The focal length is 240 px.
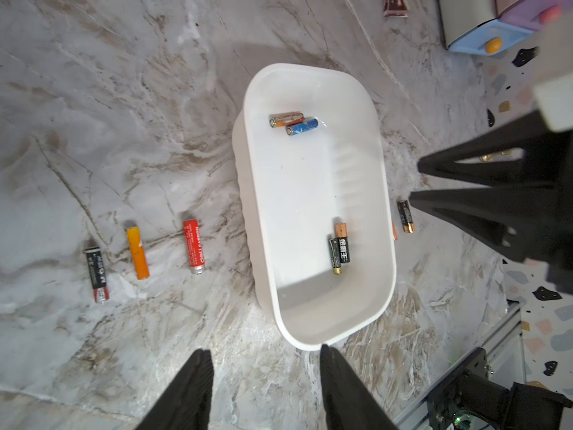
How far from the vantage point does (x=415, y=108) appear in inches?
17.21

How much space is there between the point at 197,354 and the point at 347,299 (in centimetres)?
26.0

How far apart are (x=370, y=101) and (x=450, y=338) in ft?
1.457

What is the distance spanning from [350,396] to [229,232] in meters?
0.203

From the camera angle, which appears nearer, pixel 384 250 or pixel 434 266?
pixel 384 250

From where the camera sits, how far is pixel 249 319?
0.849ft

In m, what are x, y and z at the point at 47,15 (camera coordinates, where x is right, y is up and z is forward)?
(-0.188, 0.147, 0.181)

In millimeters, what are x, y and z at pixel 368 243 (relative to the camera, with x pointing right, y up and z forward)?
(98, -33, 302)

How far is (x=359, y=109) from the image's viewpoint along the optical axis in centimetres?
27.6

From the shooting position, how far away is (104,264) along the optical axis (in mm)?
191

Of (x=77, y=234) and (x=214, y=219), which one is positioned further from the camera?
(x=214, y=219)

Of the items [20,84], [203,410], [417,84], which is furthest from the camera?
[417,84]

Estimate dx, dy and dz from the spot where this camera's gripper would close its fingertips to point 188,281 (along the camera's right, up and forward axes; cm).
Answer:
(-8.8, -0.7, 13.4)

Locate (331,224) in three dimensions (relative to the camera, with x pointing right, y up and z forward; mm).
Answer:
(58, -13, 324)

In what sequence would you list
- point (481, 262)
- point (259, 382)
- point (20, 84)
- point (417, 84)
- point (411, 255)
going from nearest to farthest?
point (20, 84) → point (259, 382) → point (411, 255) → point (417, 84) → point (481, 262)

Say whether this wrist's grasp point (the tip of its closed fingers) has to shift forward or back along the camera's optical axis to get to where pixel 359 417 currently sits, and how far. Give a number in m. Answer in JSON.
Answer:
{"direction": "back", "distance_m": 0.032}

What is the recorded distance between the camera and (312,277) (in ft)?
0.995

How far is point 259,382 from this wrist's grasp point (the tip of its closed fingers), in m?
0.209

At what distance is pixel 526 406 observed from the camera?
0.393m

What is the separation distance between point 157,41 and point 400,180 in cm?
37.1

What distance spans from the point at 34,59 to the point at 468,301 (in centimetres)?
70.8

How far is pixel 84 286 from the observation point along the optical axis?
7.22 inches

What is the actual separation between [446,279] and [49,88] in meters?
0.599

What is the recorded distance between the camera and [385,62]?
0.398m

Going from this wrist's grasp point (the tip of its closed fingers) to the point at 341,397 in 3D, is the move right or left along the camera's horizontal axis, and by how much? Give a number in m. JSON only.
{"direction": "right", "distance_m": 0.023}

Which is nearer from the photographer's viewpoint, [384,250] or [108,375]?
[108,375]

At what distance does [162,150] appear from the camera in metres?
0.220
